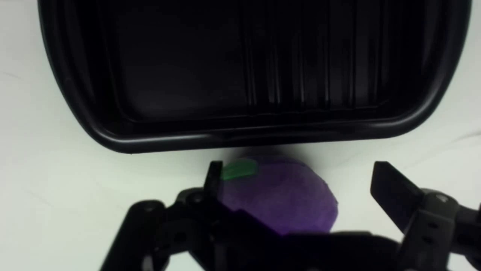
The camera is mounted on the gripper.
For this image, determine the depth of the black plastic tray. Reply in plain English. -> Maybe 20.0 cm.
